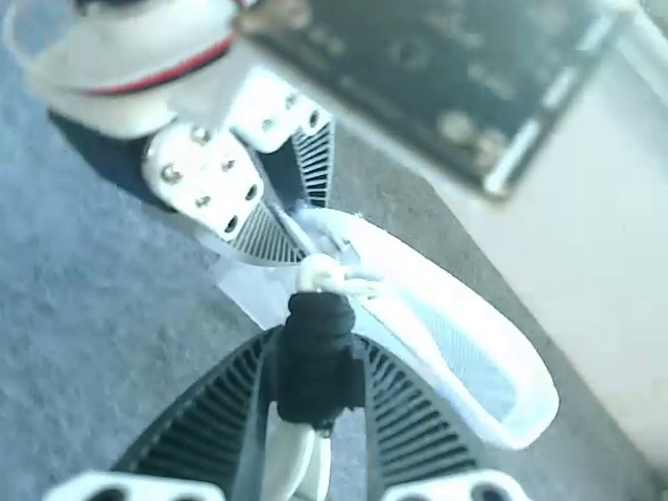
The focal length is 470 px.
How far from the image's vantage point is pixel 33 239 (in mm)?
293

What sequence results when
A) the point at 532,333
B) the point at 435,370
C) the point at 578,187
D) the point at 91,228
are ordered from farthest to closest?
the point at 532,333, the point at 578,187, the point at 91,228, the point at 435,370

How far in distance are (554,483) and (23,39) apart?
591 mm

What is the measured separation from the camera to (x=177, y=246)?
34.6 centimetres

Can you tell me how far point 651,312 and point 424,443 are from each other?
0.509 meters

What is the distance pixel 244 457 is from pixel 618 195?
0.498 m

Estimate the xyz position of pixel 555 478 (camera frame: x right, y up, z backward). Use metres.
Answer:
(0.198, -0.215, -0.446)

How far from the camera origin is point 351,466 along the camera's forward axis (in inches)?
13.17

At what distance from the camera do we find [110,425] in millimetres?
267

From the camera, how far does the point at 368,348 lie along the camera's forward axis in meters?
0.118

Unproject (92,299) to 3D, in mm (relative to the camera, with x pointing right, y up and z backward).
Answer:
(-158, -30, -295)

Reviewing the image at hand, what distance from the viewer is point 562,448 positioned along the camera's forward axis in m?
0.475

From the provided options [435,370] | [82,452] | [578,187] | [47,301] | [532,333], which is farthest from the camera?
[532,333]

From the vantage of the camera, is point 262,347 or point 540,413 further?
point 540,413

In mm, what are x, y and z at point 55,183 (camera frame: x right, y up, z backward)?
(-196, 46, -319)

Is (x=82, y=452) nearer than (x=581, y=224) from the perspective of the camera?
Yes

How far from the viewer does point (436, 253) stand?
1.727 feet

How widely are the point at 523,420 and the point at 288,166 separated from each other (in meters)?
0.128

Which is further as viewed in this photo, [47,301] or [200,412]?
[47,301]

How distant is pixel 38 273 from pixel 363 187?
31.6cm

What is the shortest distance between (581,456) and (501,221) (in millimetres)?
264

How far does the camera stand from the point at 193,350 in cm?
31.4

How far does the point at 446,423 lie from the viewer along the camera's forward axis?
90mm
